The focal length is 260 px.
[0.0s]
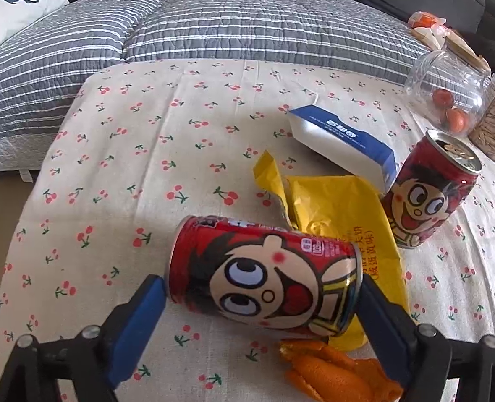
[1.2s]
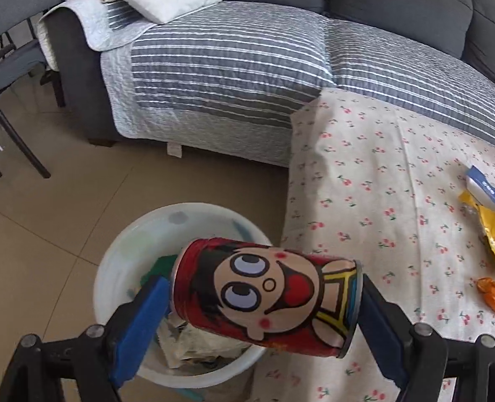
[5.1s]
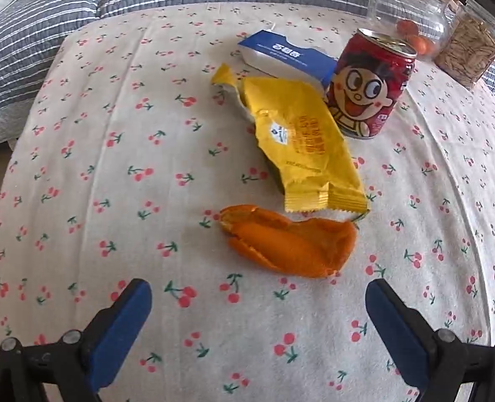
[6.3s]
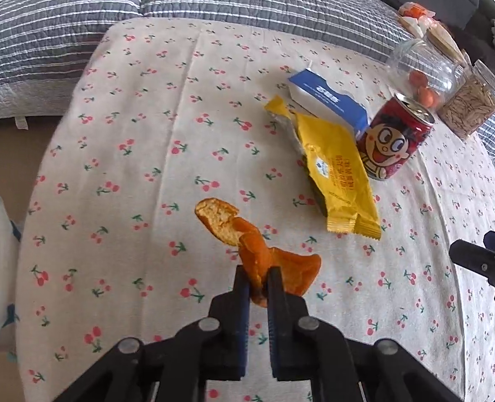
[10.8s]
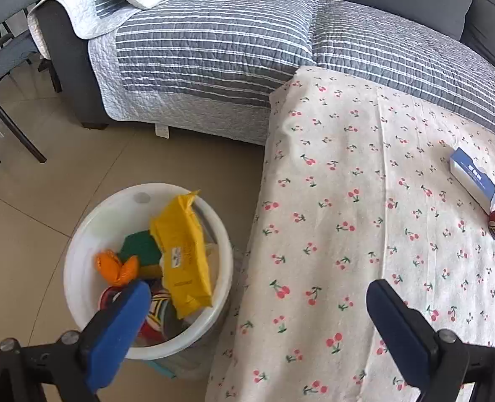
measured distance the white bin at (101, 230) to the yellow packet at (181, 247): 11.7 cm
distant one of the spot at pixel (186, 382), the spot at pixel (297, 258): the spot at pixel (186, 382)
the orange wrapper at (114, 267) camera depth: 25.8 cm
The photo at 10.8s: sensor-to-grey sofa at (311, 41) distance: 44.3 cm
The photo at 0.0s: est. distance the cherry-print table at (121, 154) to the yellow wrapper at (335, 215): 18.0 cm
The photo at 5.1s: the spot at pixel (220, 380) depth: 11.5 cm
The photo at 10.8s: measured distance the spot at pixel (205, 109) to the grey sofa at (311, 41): 28.5 cm
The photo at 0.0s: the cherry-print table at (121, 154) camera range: 20.4 cm
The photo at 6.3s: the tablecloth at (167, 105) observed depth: 23.0 cm
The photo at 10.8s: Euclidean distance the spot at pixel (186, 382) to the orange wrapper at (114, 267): 32.3 cm
